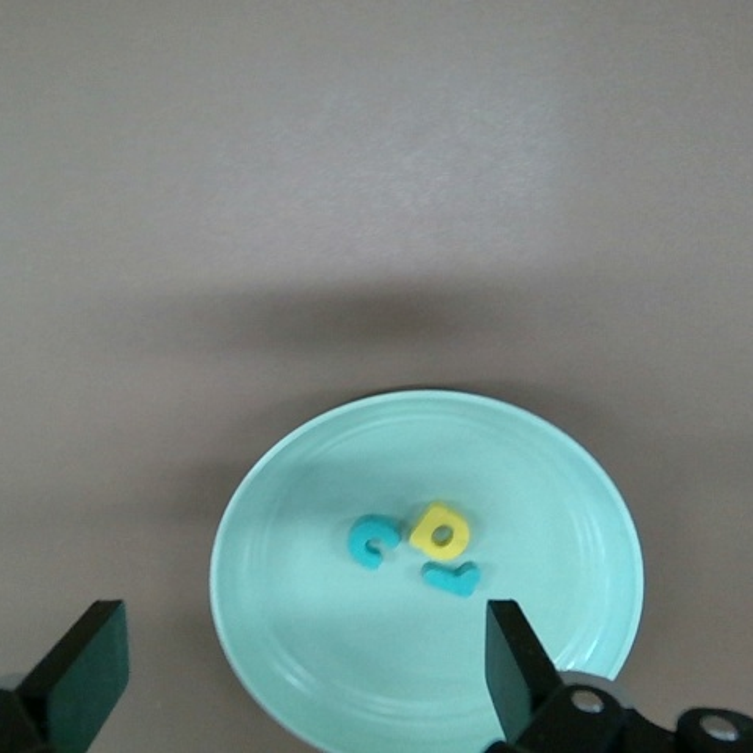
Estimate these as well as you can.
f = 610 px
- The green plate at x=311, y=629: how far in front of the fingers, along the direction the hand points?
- 0.137 m ahead.
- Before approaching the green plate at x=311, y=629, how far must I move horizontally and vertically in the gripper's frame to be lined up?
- Shift 0.008 m to the left and 0.075 m down.
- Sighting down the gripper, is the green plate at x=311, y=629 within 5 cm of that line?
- No
